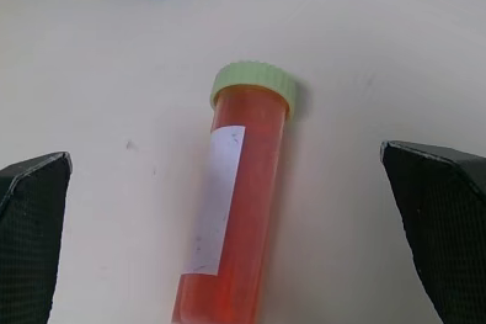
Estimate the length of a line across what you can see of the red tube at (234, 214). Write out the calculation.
Real size ≈ 2.6 cm
Edges: (198, 208), (269, 220)
Apparent size = sqrt((269 - 198)^2 + (220 - 208)^2) = 72 px
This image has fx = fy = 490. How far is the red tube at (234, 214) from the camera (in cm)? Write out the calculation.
Depth = focal length * real size / apparent size = 490 * 2.6 / 72 = 17.7 cm
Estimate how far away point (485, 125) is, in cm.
19.5
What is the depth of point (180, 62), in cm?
22.9
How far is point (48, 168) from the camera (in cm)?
9.1
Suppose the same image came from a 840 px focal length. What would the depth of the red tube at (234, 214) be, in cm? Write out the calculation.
Depth = focal length * real size / apparent size = 840 * 2.6 / 72 = 30.3 cm
